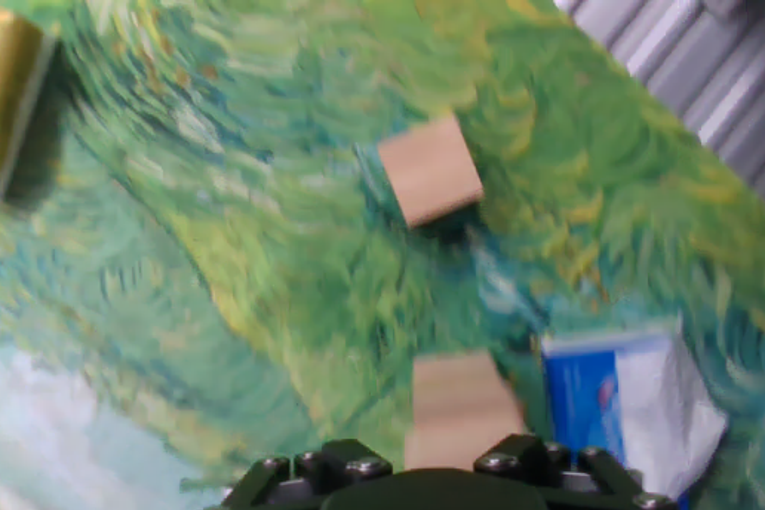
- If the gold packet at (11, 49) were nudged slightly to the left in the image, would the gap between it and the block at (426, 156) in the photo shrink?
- No
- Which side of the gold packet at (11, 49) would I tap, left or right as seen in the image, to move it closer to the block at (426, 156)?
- Left
